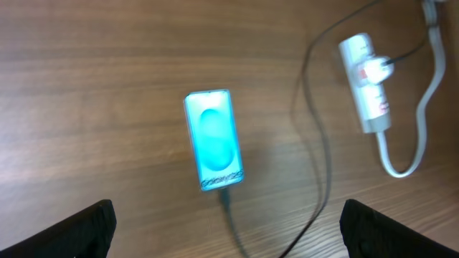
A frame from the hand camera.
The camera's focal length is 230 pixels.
Input: Determine whether the phone at pixel 208,104 is within 500 mm of the end-effector fingertips. Format: JSON
Output: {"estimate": true}
